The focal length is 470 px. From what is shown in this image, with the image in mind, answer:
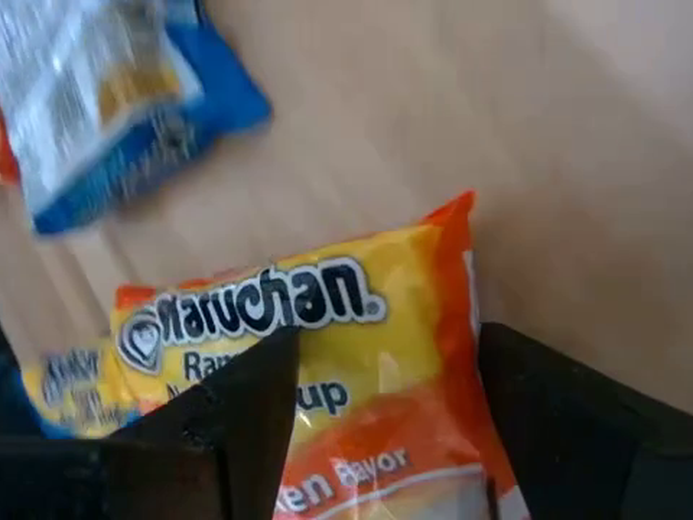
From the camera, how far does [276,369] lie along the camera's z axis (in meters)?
0.082

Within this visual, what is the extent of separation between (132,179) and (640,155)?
15.9 centimetres

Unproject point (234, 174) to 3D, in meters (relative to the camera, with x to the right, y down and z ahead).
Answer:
(-0.038, -0.029, 0.159)

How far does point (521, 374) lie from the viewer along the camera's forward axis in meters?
0.085

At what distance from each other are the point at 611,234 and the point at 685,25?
38 millimetres

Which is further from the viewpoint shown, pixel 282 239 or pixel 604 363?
pixel 282 239

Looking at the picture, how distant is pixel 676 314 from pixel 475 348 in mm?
39

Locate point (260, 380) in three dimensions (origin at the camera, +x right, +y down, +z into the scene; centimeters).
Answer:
(-1.4, 1.9, 7.5)

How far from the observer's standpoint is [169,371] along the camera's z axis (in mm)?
149

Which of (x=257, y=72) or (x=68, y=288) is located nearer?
(x=257, y=72)

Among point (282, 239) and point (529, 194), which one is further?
point (282, 239)

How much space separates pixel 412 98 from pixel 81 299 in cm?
23.3

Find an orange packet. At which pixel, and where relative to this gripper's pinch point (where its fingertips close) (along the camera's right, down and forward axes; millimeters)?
[341, 383], offset (-11, 10, 0)

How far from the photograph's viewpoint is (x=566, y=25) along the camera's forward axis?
0.296 feet

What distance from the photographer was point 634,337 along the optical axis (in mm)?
95

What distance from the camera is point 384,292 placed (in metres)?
0.101

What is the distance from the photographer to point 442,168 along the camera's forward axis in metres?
0.112

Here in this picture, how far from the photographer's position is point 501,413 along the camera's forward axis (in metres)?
0.094
